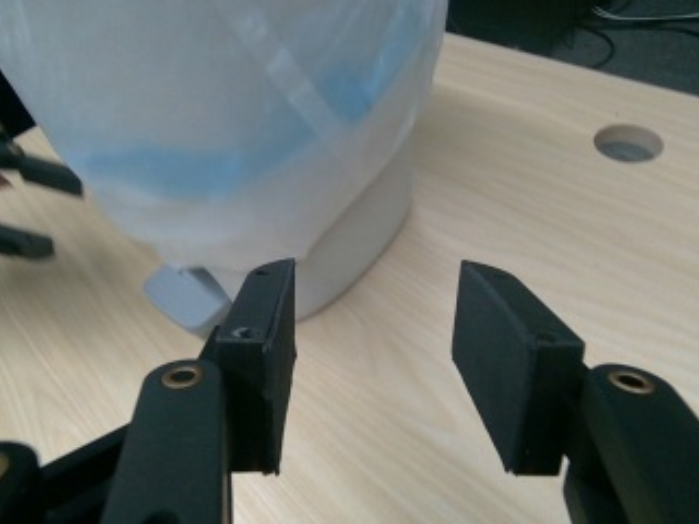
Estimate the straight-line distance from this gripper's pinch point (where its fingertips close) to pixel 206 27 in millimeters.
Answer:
109

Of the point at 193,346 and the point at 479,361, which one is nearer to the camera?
the point at 479,361

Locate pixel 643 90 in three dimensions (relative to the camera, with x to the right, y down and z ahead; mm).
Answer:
(258, -151, 427)

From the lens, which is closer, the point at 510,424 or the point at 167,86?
the point at 510,424

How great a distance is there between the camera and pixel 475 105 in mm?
450

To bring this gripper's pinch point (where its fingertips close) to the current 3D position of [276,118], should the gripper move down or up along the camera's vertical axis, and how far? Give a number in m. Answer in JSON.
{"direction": "up", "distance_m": 0.064}

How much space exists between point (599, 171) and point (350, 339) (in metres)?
0.235

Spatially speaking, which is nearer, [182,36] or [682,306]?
[182,36]

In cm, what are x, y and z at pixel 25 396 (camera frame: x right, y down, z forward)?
(-22.7, 9.4, 32.0)

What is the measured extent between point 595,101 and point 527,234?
17.4 centimetres

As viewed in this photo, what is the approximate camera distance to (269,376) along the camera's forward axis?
7.2 cm

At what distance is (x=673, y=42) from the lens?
1.616 meters

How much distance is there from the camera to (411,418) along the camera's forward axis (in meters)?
0.274

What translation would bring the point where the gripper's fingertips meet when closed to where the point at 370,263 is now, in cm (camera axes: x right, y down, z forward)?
(1.0, -0.6, 22.6)

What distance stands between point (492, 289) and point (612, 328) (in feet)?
0.800

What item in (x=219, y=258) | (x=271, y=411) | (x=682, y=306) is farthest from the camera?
(x=682, y=306)

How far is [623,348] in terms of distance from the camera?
0.282 metres

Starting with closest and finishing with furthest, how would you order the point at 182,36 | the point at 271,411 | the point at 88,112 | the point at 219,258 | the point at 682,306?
the point at 271,411 < the point at 182,36 < the point at 88,112 < the point at 219,258 < the point at 682,306

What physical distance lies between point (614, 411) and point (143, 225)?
22.6cm

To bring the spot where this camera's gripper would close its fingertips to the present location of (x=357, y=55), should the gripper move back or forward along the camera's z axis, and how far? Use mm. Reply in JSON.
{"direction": "forward", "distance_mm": 78}

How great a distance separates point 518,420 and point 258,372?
0.041 meters

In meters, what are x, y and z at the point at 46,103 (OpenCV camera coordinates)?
(-0.126, -0.066, 0.191)

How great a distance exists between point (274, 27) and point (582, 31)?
1943 millimetres

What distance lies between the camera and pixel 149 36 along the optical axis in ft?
0.511

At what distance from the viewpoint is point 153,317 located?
34.8 cm

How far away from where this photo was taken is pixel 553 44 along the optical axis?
169.5 centimetres

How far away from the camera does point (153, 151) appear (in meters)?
0.194
